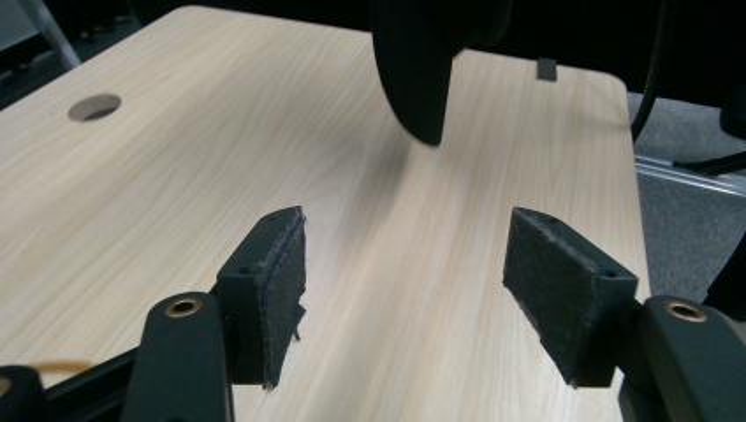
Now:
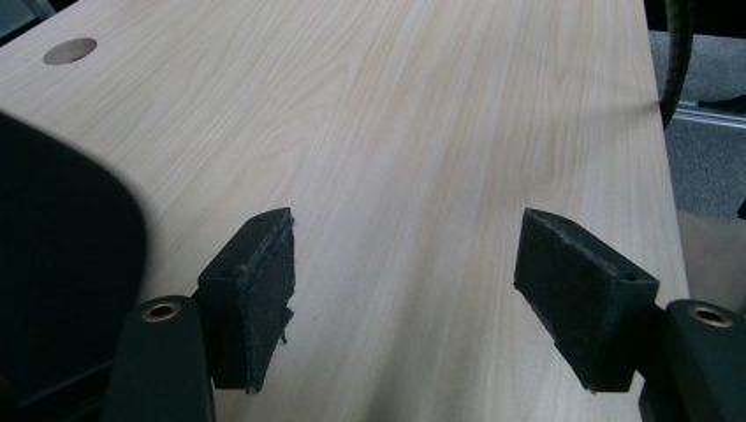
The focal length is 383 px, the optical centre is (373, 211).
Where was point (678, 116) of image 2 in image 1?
[655, 174]
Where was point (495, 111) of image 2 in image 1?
[497, 206]
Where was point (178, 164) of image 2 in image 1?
[201, 240]
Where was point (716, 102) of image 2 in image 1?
[690, 164]
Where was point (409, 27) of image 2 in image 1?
hidden
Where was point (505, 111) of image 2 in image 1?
[507, 206]
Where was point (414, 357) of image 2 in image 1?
out of view
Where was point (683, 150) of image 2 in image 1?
[659, 207]
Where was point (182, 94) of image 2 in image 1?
[204, 163]
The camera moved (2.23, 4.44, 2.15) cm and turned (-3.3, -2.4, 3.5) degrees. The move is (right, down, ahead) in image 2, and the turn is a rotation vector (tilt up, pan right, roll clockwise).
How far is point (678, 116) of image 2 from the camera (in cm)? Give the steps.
Match in image 1: (655, 174)
Lens distortion: small
With the camera's turn undone = (655, 174) rotated by (3.3, 2.4, -3.5) degrees = (680, 132)
Parallax in y = 132 - 116 = 16 px
Pixels from centre = 132 - 211 = -79 px
Depth = (focal length · move down - pixels from centre · move ahead) / parallax = (383 · 4.44 - (-79) · 2.15) / 16 = (1700.52 - (-169.85)) / 16 = 1870.37 / 16 = 116.9 cm
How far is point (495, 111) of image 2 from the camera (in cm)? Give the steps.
Match in image 1: (497, 206)
Lens distortion: small
With the camera's turn undone = (497, 206) rotated by (3.3, 2.4, -3.5) degrees = (514, 175)
Parallax in y = 175 - 111 = 64 px
Pixels from centre = 175 - 211 = -36 px
Depth = (focal length · move down - pixels from centre · move ahead) / parallax = (383 · 4.44 - (-36) · 2.15) / 64 = (1700.52 - (-77.4)) / 64 = 1777.92 / 64 = 27.8 cm
